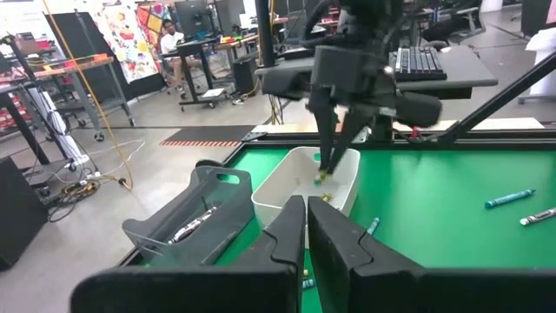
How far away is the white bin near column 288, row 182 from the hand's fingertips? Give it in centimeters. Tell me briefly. I estimate 44.2 cm.
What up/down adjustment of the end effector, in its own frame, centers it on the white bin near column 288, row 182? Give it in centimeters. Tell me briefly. It's 17.5 cm down in the gripper's frame.
